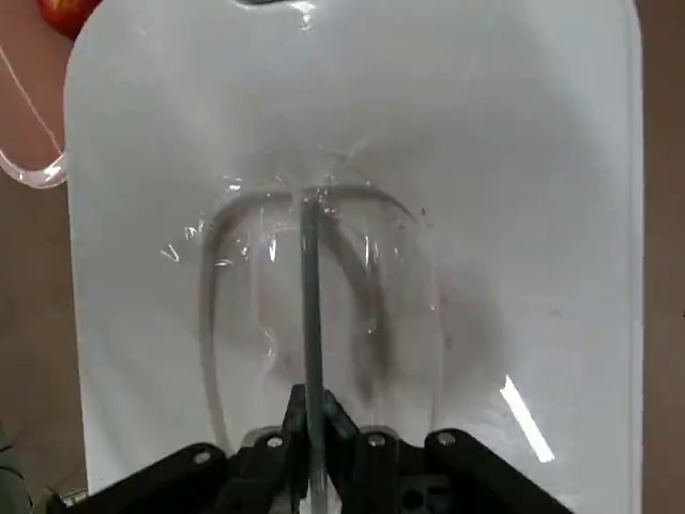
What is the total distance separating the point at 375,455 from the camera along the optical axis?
0.331ft

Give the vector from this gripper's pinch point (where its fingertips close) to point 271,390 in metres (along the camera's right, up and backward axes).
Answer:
(-0.024, -0.004, -0.030)

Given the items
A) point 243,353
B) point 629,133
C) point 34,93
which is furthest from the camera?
point 34,93

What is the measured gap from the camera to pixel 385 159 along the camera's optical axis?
0.550ft

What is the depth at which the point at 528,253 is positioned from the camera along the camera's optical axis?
0.535 ft

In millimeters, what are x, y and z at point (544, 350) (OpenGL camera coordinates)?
(81, -37, -166)

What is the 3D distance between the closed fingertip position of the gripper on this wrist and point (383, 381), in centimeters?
3.3

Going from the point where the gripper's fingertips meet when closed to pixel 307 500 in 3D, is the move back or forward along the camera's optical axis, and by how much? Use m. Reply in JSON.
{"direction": "back", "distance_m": 0.031}

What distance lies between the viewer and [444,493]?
0.290 ft

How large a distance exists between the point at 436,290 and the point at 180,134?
0.420 feet

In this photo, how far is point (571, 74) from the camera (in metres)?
0.15

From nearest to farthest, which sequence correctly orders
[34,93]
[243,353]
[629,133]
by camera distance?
[629,133]
[243,353]
[34,93]

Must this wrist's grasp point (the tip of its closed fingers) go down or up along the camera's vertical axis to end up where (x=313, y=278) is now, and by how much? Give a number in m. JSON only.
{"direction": "up", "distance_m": 0.047}

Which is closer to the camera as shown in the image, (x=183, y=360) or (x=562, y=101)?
(x=562, y=101)

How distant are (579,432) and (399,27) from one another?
17.2cm

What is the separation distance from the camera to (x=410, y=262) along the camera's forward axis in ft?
0.56

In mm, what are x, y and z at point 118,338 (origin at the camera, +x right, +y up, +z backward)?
(-105, -37, -191)

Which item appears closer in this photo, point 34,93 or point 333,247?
point 333,247

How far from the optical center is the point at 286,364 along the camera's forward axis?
0.18 m

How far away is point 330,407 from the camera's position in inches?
5.11

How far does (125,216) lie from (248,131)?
0.07m

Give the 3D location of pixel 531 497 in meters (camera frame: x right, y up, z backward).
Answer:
(0.039, -0.049, -0.085)

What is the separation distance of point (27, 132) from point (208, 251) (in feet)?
0.95

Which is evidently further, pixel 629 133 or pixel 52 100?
pixel 52 100

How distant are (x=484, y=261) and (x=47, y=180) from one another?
0.34 metres

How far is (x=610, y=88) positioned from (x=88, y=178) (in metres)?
0.21

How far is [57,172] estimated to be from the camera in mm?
323
